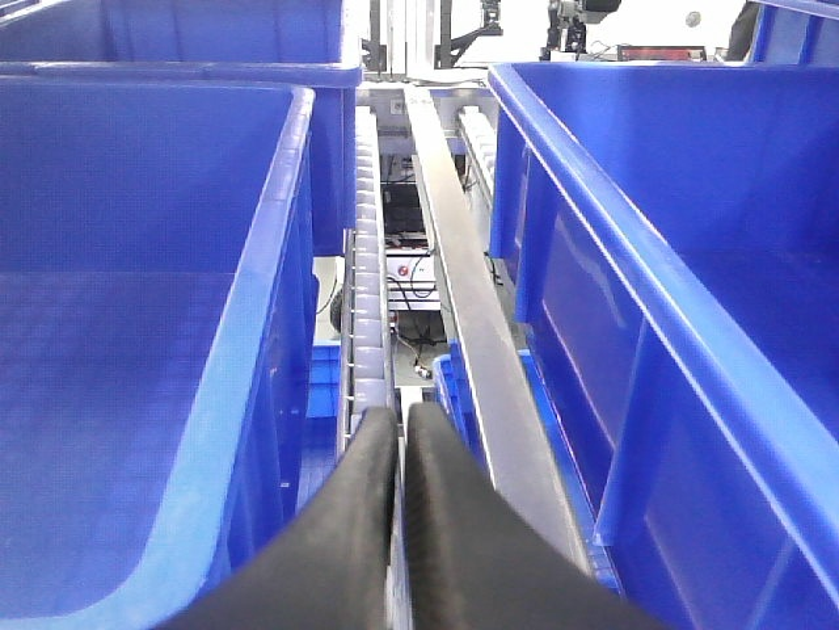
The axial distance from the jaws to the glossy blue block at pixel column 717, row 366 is 2.6in.
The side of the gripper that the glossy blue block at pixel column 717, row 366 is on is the right.
